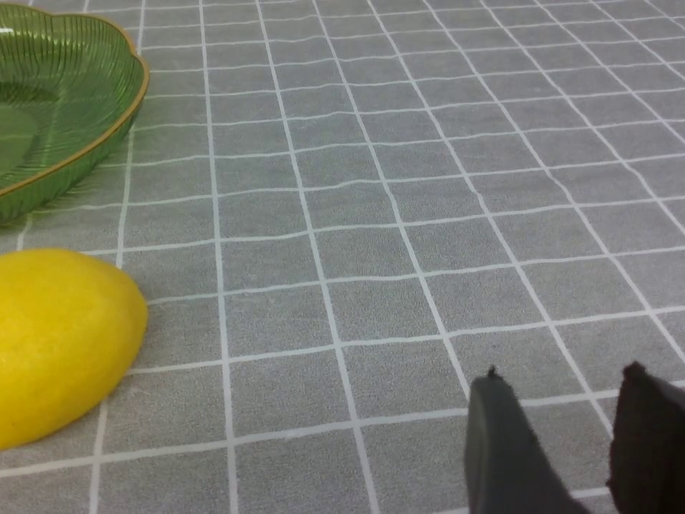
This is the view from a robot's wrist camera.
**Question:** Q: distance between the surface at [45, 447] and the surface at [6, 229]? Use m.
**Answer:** The distance is about 0.138m.

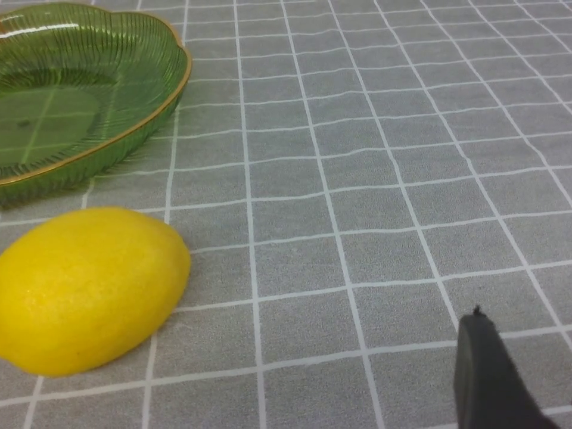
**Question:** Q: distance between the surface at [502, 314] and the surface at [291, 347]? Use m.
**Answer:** The distance is about 0.104m.

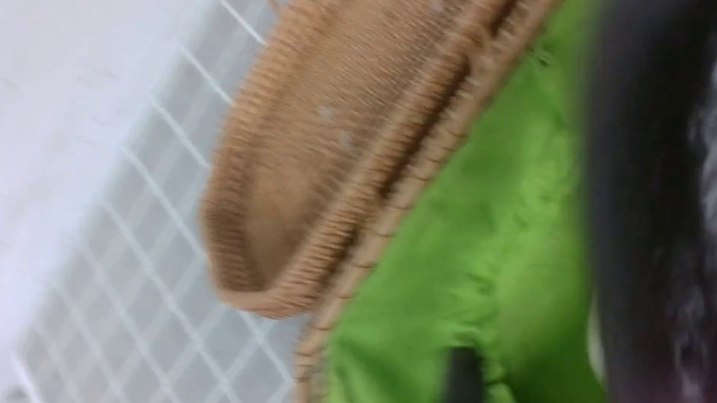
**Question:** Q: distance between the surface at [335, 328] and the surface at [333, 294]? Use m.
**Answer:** The distance is about 0.013m.

